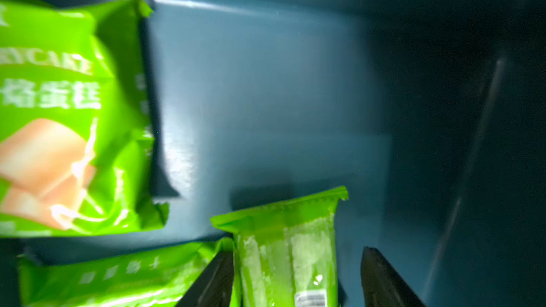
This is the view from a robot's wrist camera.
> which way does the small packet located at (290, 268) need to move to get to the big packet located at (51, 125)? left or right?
left
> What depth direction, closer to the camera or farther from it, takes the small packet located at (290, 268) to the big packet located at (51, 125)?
closer
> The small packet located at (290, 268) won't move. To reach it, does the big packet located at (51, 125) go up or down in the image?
down
